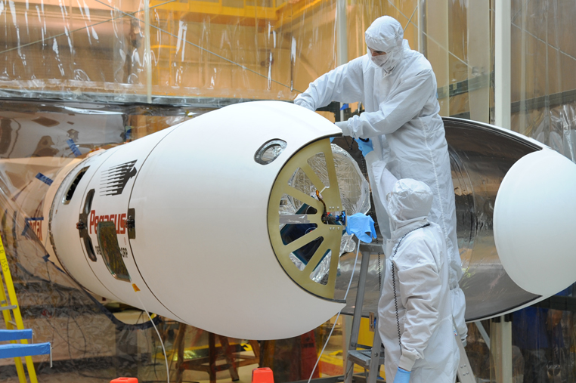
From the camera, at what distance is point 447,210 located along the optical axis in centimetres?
335

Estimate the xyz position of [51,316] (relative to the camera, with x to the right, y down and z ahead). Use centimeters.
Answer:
(-189, 101, 603)

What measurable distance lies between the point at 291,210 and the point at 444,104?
1.97m

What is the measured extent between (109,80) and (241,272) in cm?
370

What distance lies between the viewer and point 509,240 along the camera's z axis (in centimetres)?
322

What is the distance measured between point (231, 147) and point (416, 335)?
105cm

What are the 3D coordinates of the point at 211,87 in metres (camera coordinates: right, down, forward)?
(-0.65, -0.89, 6.33)

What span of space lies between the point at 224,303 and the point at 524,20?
8.52 ft

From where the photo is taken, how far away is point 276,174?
2828 mm

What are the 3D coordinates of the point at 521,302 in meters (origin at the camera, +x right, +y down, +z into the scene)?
(1.25, 0.59, 3.80)

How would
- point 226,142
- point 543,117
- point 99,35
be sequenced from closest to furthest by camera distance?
point 226,142 → point 543,117 → point 99,35

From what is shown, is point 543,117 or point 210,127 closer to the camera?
point 210,127

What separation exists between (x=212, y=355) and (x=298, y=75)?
258 centimetres

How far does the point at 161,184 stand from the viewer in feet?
10.2

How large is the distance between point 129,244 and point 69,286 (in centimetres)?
297

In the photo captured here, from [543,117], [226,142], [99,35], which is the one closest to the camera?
[226,142]

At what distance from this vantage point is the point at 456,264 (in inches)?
131

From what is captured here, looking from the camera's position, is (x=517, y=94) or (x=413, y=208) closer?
(x=413, y=208)

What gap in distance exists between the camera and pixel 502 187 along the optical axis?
331cm

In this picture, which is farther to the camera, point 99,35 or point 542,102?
point 99,35

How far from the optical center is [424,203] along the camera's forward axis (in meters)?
3.00

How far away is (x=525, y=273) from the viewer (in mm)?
3296

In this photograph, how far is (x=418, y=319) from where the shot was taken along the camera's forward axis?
2.86 m
